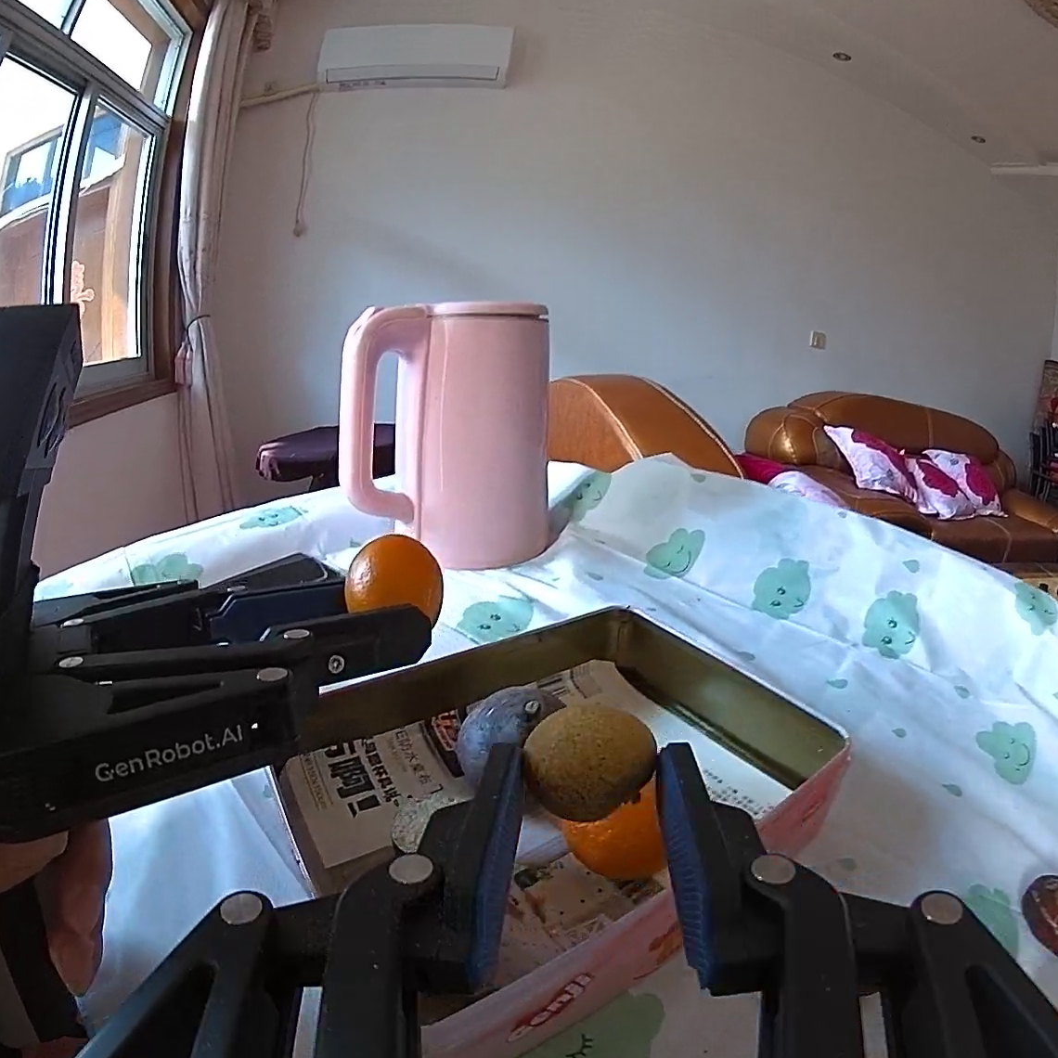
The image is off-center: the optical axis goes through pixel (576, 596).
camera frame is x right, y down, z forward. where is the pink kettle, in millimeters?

(-84, -188, 390)

